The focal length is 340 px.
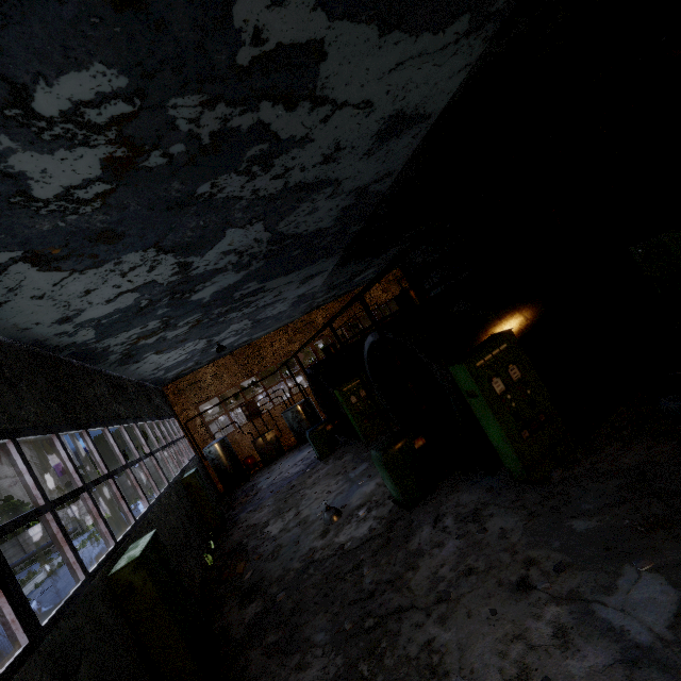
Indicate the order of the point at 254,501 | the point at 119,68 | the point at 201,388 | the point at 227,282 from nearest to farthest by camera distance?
the point at 119,68 < the point at 227,282 < the point at 254,501 < the point at 201,388

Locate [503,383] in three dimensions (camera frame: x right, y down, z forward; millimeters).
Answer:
(2925, 772, 6098)

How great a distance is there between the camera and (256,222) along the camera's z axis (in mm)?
7180

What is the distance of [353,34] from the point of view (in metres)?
4.08

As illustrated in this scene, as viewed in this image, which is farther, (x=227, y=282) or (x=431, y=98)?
(x=227, y=282)

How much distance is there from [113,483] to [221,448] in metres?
11.8

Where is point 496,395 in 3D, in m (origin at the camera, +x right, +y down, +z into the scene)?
(2.75, 0.97, 6.00)

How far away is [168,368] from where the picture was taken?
622 inches

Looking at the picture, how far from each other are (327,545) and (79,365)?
25.4 feet

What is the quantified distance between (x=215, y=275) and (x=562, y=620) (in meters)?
8.74

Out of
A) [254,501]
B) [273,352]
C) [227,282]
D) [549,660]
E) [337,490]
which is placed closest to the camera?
[549,660]

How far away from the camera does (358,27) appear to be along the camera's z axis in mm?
4012

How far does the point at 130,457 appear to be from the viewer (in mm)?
49000

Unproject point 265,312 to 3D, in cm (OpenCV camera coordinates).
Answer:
(-344, -129, 1562)

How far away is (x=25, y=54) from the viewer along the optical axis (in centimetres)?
263

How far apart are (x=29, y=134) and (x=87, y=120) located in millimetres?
513

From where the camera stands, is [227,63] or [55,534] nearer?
[227,63]

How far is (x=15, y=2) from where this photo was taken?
2350 millimetres

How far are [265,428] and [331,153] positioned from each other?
694 inches

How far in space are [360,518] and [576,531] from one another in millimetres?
4717

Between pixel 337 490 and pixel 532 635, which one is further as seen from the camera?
pixel 337 490

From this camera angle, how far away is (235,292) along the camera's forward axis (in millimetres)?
10656

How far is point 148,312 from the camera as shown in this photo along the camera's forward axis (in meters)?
8.50
